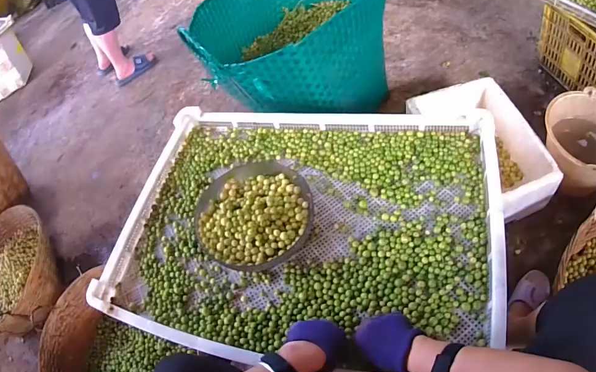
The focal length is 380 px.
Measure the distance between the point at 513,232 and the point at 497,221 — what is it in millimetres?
439

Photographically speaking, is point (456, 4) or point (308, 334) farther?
point (456, 4)

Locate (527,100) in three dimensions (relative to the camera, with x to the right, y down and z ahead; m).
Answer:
(0.881, -0.286, 1.225)

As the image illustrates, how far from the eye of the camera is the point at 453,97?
1.097 metres

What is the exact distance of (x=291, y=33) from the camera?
1.382 m

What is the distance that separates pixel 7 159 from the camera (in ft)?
4.425

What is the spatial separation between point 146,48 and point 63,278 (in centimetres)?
139.7

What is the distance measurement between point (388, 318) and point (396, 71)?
116.8cm

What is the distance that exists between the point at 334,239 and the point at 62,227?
48.13 inches

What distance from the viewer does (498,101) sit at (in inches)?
42.03

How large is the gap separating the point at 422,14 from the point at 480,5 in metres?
0.341

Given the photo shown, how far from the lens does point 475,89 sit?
3.686ft

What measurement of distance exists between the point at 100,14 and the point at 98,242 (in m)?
1.044

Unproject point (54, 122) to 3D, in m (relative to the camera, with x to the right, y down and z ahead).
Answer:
(-1.405, -0.288, 1.824)

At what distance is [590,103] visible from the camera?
91.3 centimetres

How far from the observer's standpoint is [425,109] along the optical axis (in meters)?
1.080

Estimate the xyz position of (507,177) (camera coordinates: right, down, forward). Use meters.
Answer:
(0.656, 0.000, 1.061)

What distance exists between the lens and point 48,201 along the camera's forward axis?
4.766 feet

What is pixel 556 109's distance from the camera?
3.047 feet
